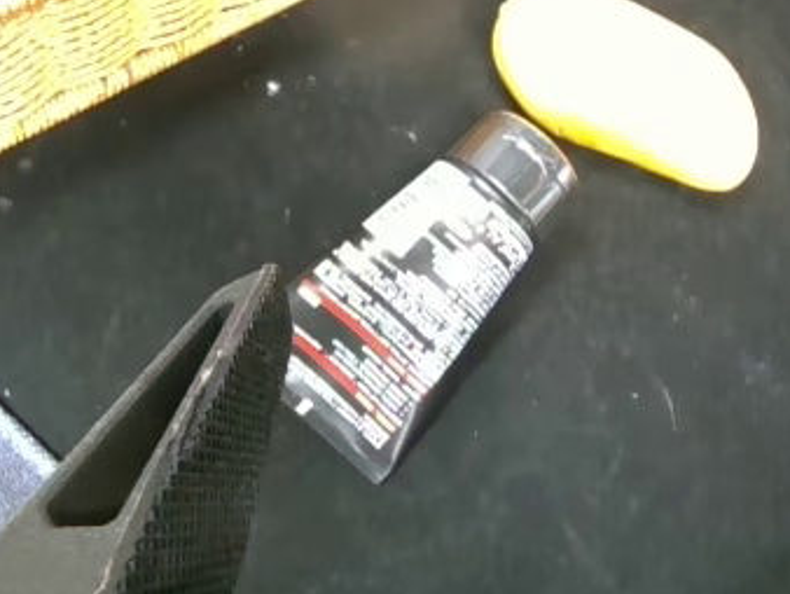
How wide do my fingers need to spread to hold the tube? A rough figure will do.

About 5 cm

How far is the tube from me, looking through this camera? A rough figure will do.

About 26 cm

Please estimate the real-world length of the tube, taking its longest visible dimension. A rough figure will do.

About 13 cm

